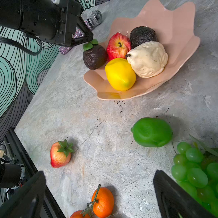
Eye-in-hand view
Operator: how far from the dark fruit at (94,56) are the gripper tips right now
Robot: about 10.3 in
Operator: How much approach distance remains between the fingertips and the fruit bowl at (180,28)?
Robot: about 9.0 in
Operator: What side-to-side motion aligns the claw with the fruit bowl at (180,28)?
Robot: right: 6.6 in
